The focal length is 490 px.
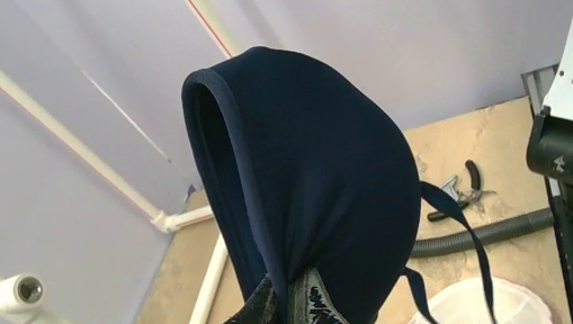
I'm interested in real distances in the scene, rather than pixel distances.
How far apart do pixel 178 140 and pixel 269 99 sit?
0.937 metres

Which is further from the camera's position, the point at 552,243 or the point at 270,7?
the point at 270,7

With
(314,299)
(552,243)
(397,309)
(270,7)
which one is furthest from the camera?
(270,7)

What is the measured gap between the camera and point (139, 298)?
926mm

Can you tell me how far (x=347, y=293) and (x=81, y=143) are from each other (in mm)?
836

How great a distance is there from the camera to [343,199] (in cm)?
14.2

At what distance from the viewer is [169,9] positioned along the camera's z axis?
0.836 metres

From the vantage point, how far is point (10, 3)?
0.882 metres

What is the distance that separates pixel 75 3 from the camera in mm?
868

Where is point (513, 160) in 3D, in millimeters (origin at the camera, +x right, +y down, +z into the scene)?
(324, -3, 667)

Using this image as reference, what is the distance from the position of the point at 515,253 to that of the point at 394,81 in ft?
1.240

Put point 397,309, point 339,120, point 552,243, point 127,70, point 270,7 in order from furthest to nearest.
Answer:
point 127,70 > point 270,7 > point 397,309 > point 552,243 > point 339,120

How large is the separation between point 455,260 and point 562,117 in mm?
226

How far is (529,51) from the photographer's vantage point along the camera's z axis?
0.745 metres

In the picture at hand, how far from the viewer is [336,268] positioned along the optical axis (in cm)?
14.0

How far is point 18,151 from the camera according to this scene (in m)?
0.820

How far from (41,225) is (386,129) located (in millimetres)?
791

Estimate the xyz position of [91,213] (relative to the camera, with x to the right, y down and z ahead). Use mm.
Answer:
(-352, 95, 899)

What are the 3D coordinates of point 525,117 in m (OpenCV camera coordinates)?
(0.363, -0.068, 0.716)

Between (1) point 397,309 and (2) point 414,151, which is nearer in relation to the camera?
(1) point 397,309

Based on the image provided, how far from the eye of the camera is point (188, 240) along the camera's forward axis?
3.153 ft

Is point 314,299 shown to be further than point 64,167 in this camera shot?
No

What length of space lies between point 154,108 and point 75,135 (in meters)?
0.158
